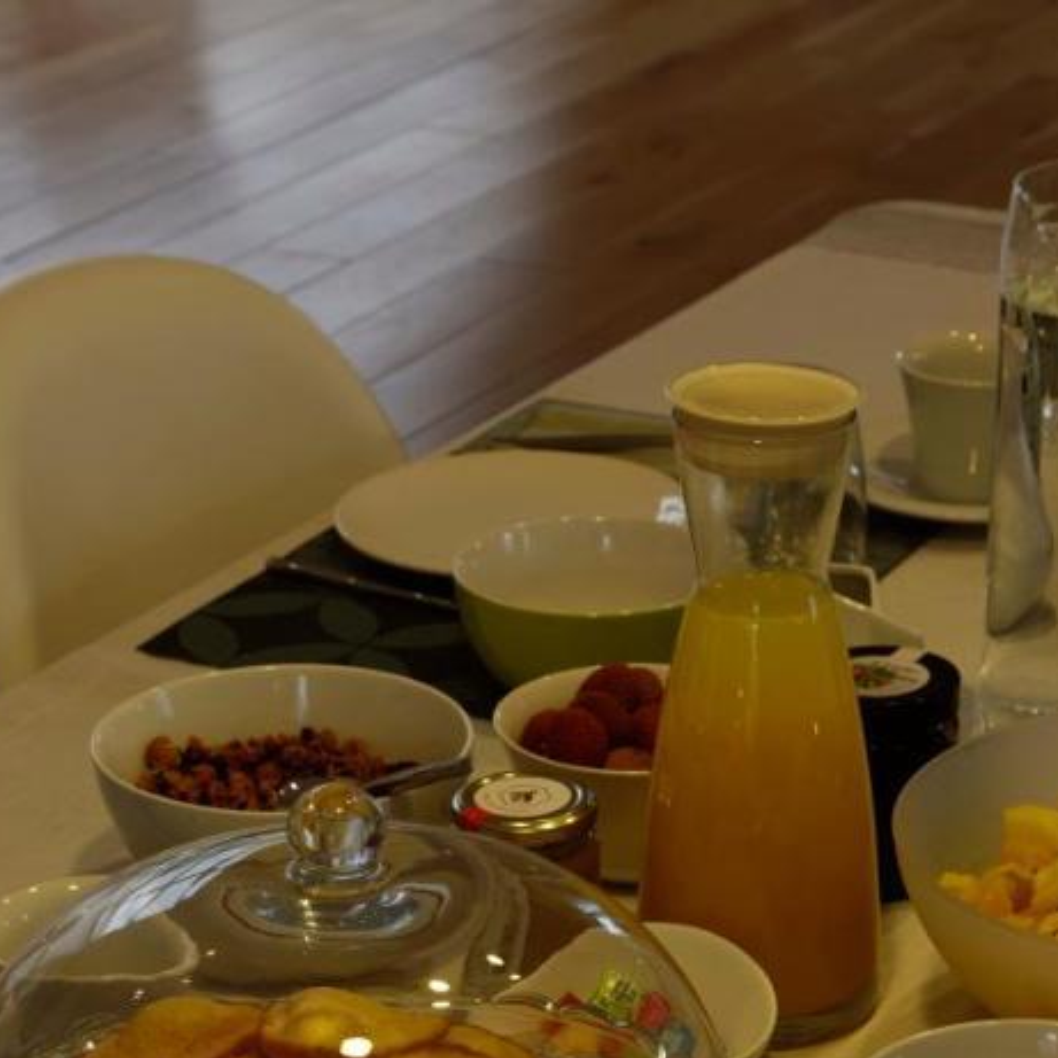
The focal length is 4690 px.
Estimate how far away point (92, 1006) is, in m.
1.614
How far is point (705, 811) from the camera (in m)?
1.785
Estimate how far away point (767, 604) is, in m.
1.766
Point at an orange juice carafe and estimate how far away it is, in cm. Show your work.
Pixel: (767, 698)
Opposite edges: (749, 363), (783, 1045)
Span in the image = √((783 - 749)² + (1045 - 363)²) = 683 px
Actual span ≈ 25.9 cm
Depth = focal length · actual span / span in the image = 4690 · 25.9 / 683 = 177.8 cm
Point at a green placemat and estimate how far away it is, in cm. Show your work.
Pixel: (432, 607)
Opposite edges: (143, 648), (930, 524)
Span in the image = √((930 - 143)² + (648 - 524)²) = 797 px
Actual span ≈ 37.9 cm
Depth = focal length · actual span / span in the image = 4690 · 37.9 / 797 = 223.0 cm
